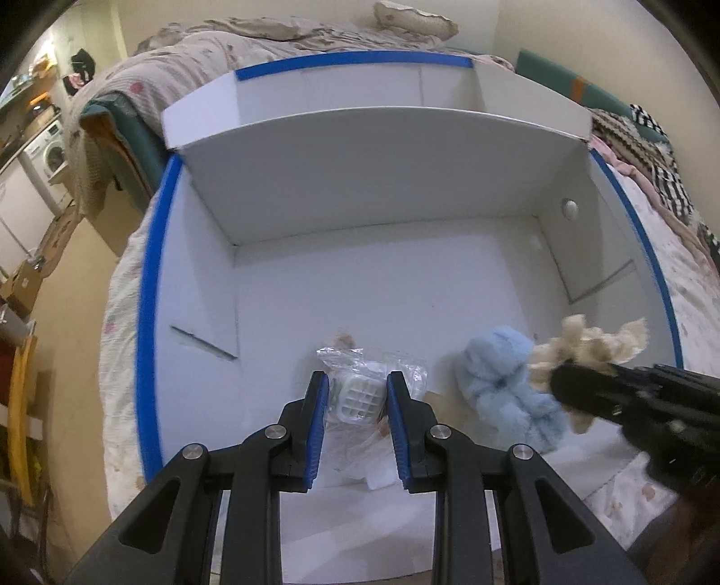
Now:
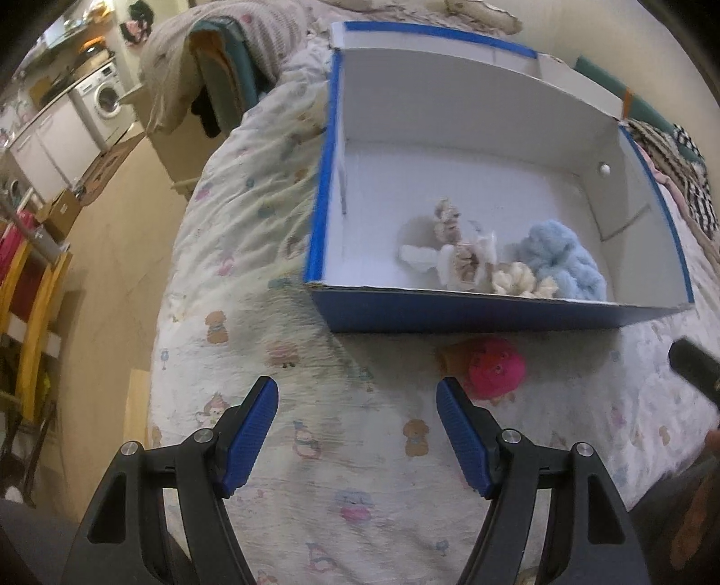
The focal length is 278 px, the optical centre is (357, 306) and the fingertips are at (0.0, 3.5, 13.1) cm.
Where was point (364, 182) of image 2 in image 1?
[255, 307]
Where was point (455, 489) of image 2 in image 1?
out of view
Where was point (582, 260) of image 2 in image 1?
[538, 382]
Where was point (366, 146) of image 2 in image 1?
[268, 246]
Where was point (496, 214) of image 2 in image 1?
[426, 317]
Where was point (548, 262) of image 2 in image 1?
[492, 385]
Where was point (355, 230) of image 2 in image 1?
[248, 377]
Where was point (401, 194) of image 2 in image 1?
[297, 317]
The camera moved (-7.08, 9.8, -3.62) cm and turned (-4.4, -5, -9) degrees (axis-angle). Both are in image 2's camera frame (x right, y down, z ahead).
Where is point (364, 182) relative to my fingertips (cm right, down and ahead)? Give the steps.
Match in image 1: (255, 307)
Lens distortion: too large to triangulate
Depth ≈ 26.5 cm
Right of the camera ≈ 0.7 cm
Down from the camera ≈ -12.7 cm
Offset = (right, down, depth) - fingertips = (0.7, -12.7, 26.5) - (0.0, 3.5, 13.1) = (0.7, -16.2, 13.4) cm
Between the fingers? no
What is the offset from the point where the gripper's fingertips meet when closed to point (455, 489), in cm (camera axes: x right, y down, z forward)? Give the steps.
Match in image 1: out of view, so can't triangulate
Depth ≈ 15.9 cm
Right of the camera ≈ 7.0 cm
Down from the camera ≈ 13.2 cm
Offset = (right, down, depth) - fingertips = (7.0, 13.2, 15.9) - (0.0, 3.5, 13.1) = (7.0, 9.7, 2.8) cm
Between the fingers? no
